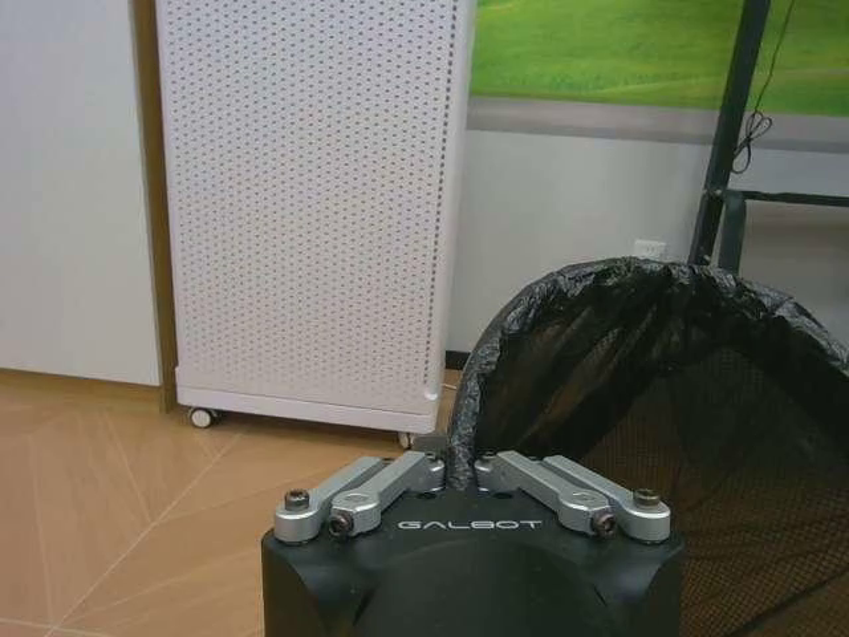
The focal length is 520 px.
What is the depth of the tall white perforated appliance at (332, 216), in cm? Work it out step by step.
True size ≈ 56.6 cm
Opposite edges: (170, 216), (455, 216)
Apparent size = 455 - 170 = 285 px
Distance = focal length * true size / apparent size = 520 * 56.6 / 285 = 103.3 cm
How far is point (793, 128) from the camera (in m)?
1.320
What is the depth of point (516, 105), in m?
1.384
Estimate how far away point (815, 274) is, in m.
1.406
